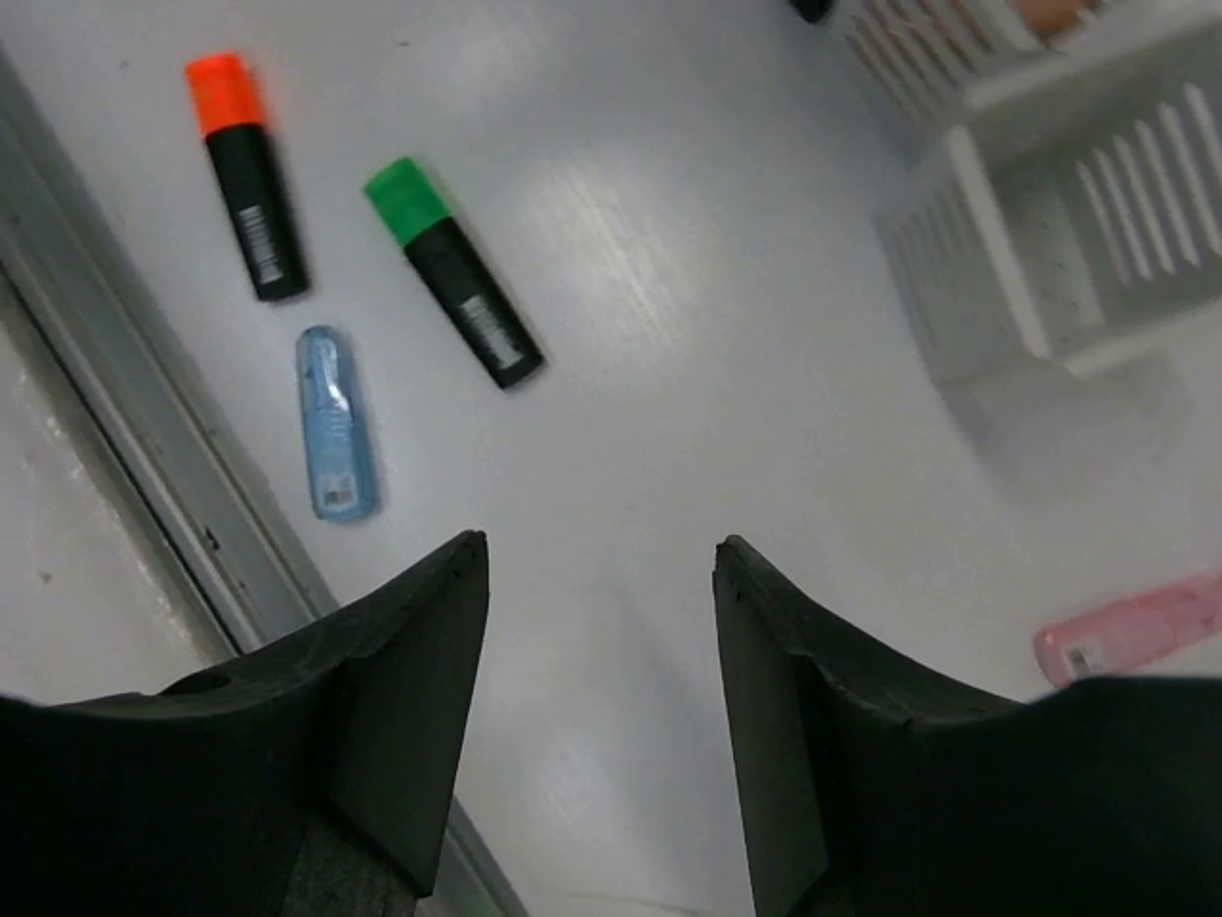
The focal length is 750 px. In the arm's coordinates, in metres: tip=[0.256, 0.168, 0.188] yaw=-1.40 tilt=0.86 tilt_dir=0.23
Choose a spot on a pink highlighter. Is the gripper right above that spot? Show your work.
Pink highlighter: pixel (1121, 635)
Where the gripper would land: (643, 490)
Offset right in the image ~ 0.194 m
Offset up in the image ~ -0.056 m
Image right, in the arm's axes = (cos(yaw), sin(yaw)) = (cos(-1.40), sin(-1.40)) = (0.170, -0.985)
Image up, in the arm's axes = (-sin(yaw), cos(yaw)) = (0.985, 0.170)
Move = offset right * image right + offset up * image up = 0.194 * (0.170, -0.985) + (-0.056) * (0.985, 0.170) = (-0.022, -0.201) m
New position = tip + move = (0.256, 0.168) + (-0.022, -0.201) = (0.234, -0.033) m
Distance to move = sqrt((-0.022)**2 + (-0.201)**2) = 0.202 m
Lined up (within 0.02 m)? 0.202 >= 0.02, so no
